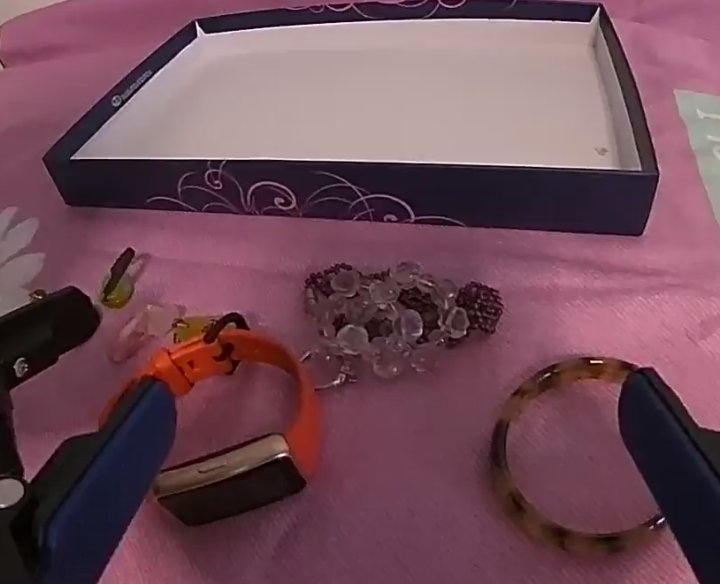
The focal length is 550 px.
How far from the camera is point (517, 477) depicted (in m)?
0.15

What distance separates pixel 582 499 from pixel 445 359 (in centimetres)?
6.5

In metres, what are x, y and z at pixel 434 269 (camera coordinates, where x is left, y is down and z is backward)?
(-0.028, -0.009, -0.203)

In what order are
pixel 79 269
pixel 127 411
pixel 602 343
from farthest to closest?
pixel 79 269
pixel 602 343
pixel 127 411

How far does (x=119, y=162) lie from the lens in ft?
0.78

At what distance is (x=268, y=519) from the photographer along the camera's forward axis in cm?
14.9

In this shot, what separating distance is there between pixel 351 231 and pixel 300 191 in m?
0.03

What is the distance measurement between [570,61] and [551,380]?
0.23 meters

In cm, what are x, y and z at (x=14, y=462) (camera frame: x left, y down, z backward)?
(7.3, 3.8, -9.5)

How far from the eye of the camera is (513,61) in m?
0.30

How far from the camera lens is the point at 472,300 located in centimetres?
18.3

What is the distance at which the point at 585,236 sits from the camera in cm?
20.1

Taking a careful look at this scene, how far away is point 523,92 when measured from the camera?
278 millimetres

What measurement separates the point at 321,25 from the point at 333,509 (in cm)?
31.6

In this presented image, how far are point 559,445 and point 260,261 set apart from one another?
13.6cm

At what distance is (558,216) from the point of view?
0.20m

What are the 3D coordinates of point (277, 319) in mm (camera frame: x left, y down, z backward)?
(31, 10, -200)

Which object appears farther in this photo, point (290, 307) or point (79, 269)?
point (79, 269)

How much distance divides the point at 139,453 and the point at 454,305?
0.12m

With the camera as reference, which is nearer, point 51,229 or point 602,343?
point 602,343

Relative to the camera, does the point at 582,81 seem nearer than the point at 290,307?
No

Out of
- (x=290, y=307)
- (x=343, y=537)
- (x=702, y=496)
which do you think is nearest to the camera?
(x=702, y=496)

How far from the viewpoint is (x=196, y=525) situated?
15.0 cm
